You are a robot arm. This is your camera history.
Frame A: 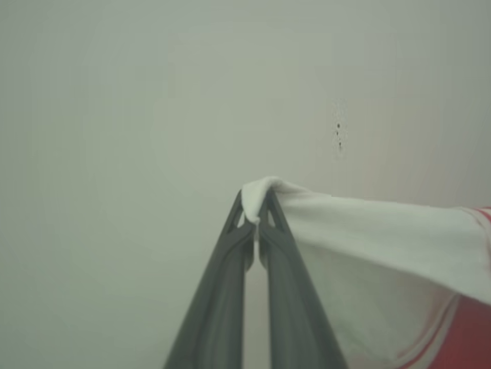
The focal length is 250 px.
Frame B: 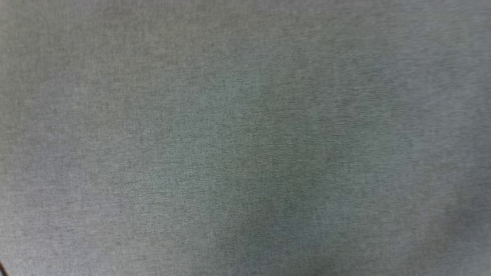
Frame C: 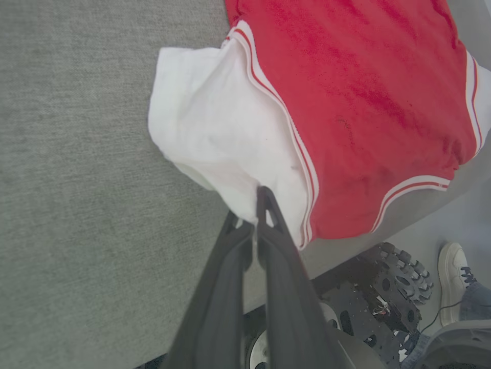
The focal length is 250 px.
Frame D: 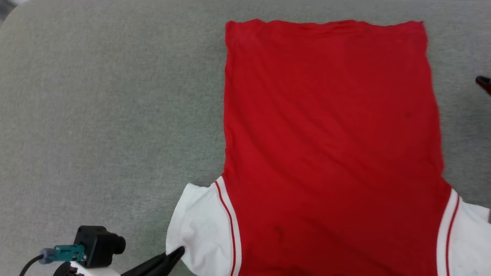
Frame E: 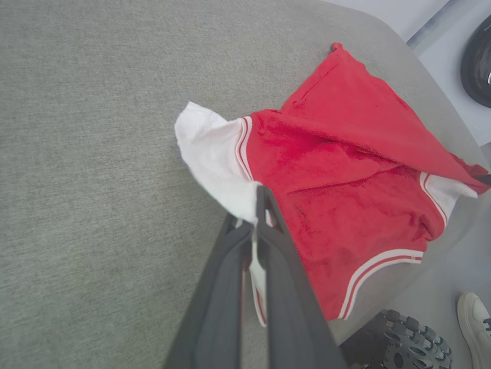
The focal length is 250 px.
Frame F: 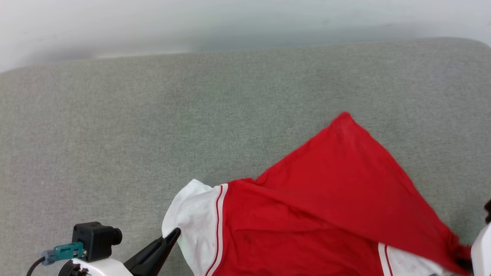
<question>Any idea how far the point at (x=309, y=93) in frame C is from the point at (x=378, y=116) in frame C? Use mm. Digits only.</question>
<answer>77</answer>
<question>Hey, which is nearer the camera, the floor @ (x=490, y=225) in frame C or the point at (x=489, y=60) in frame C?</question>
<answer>point at (x=489, y=60) in frame C</answer>
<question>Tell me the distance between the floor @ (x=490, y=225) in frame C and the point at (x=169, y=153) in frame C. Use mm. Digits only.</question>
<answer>1571</answer>
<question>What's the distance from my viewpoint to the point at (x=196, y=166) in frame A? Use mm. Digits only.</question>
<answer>344</answer>
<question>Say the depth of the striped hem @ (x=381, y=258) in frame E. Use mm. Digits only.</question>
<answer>250</answer>
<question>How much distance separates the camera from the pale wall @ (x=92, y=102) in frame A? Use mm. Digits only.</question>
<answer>349</answer>
